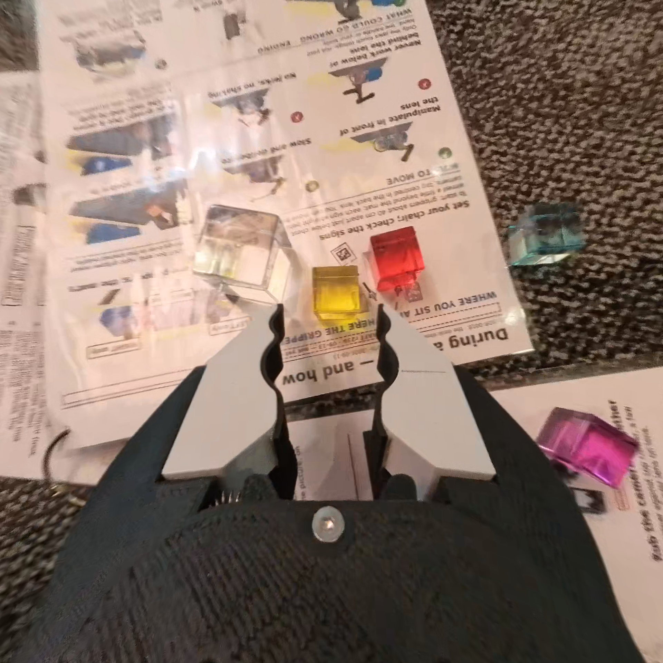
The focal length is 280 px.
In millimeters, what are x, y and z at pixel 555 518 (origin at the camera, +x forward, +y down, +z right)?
(54, 37, 44)

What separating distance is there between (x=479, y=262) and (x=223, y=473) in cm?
17.3

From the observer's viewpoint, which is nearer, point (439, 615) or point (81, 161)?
point (439, 615)

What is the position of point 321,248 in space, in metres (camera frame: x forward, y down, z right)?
(0.177, -0.053, -0.006)

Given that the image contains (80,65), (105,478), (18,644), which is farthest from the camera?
(80,65)

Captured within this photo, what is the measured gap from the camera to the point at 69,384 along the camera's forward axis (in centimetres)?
16.3

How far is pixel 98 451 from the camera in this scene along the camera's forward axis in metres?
0.17

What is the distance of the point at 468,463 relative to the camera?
0.06 m

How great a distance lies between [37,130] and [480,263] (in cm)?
32.2

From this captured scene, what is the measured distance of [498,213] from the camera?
172 millimetres

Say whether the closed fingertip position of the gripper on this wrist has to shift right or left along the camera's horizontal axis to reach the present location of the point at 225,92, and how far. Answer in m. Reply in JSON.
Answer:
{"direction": "left", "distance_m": 0.074}

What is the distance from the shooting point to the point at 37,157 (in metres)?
0.20

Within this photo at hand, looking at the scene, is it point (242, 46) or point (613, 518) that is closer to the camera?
point (613, 518)

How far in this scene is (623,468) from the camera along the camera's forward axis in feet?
0.42

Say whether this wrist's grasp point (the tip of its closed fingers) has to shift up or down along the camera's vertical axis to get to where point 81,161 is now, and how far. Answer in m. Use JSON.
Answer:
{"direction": "up", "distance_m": 0.106}

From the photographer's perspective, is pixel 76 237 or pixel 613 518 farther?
pixel 76 237

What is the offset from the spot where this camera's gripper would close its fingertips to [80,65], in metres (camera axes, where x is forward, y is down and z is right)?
(0.053, -0.184, -0.185)

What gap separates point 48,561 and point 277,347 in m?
0.20

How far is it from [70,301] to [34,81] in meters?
0.18

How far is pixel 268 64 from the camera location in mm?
196

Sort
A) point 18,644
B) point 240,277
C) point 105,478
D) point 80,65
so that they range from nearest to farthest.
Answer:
point 105,478
point 240,277
point 18,644
point 80,65

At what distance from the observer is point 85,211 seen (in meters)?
0.19

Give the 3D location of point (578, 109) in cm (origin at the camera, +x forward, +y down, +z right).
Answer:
(17.7, -14.2, 15.8)

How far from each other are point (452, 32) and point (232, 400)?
0.27 m

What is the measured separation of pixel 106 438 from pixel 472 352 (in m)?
0.21

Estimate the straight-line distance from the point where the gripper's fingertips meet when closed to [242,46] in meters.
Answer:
0.21

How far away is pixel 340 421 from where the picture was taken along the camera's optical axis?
0.16m
